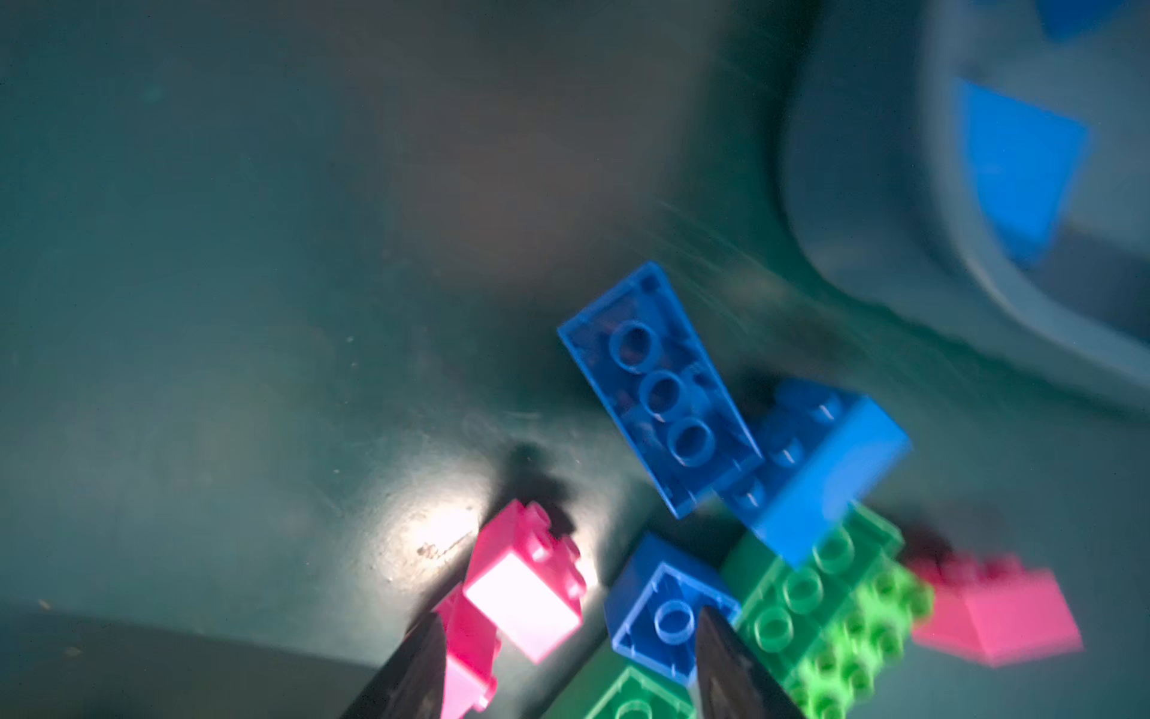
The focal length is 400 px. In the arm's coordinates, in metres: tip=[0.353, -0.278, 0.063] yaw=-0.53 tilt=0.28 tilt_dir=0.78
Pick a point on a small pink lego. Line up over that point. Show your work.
Small pink lego: at (524, 585)
Where the gripper would land: (556, 518)
Error right in the image ≈ -0.010 m
Error up in the image ≈ -0.008 m
Image right, in the arm's axes = (cos(yaw), sin(yaw)) = (cos(-0.53), sin(-0.53)) = (0.863, -0.506)
Image up, in the arm's axes = (-sin(yaw), cos(yaw)) = (0.506, 0.863)
Move = error right * image right + error up * image up = -0.010 * (0.863, -0.506) + (-0.008) * (0.506, 0.863) = (-0.013, -0.002) m
New position = tip + move = (0.353, -0.278) + (-0.013, -0.002) = (0.340, -0.280) m
Distance to move = sqrt((-0.013)^2 + (-0.002)^2) = 0.013 m
Lined up before moving (within 0.02 m)? 0.013 < 0.02, so yes
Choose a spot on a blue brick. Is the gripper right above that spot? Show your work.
Blue brick: at (632, 343)
Where the gripper would land: (556, 518)
Error right in the image ≈ 0.023 m
Error up in the image ≈ 0.056 m
Image right, in the arm's axes = (cos(yaw), sin(yaw)) = (cos(-0.53), sin(-0.53)) = (0.863, -0.506)
Image up, in the arm's axes = (-sin(yaw), cos(yaw)) = (0.506, 0.863)
Move = error right * image right + error up * image up = 0.023 * (0.863, -0.506) + 0.056 * (0.506, 0.863) = (0.048, 0.037) m
New position = tip + move = (0.353, -0.278) + (0.048, 0.037) = (0.401, -0.241) m
Distance to move = sqrt(0.048^2 + 0.037^2) = 0.061 m
Lined up (within 0.02 m)? 0.061 >= 0.02, so no
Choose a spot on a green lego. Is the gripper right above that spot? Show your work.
Green lego: at (792, 600)
Where the gripper would land: (556, 518)
Error right in the image ≈ 0.079 m
Error up in the image ≈ -0.026 m
Image right, in the arm's axes = (cos(yaw), sin(yaw)) = (cos(-0.53), sin(-0.53)) = (0.863, -0.506)
Image up, in the arm's axes = (-sin(yaw), cos(yaw)) = (0.506, 0.863)
Move = error right * image right + error up * image up = 0.079 * (0.863, -0.506) + (-0.026) * (0.506, 0.863) = (0.055, -0.062) m
New position = tip + move = (0.353, -0.278) + (0.055, -0.062) = (0.408, -0.340) m
Distance to move = sqrt(0.055^2 + (-0.062)^2) = 0.083 m
Lined up (within 0.02 m)? 0.083 >= 0.02, so no
